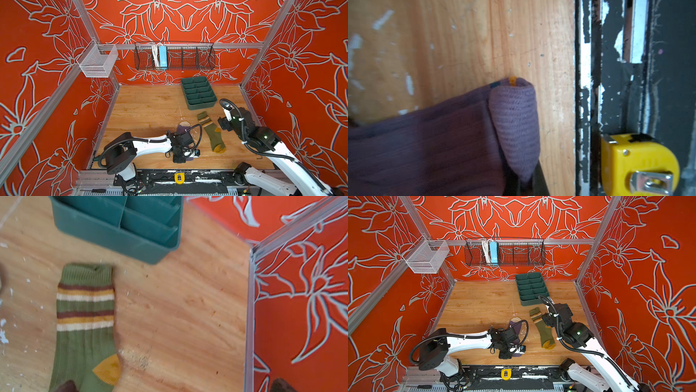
How far laterally do the gripper fingers have to travel to be aligned with the flat green sock near (85, 337)? Roughly is fine. Tell me briefly.
My estimate is 138 millimeters to the left.
Along the line the hand is pointing, how far ahead of the fingertips does the flat green sock near (85, 337) lie? Roughly is fine. Tell me briefly.
It's 181 millimeters.
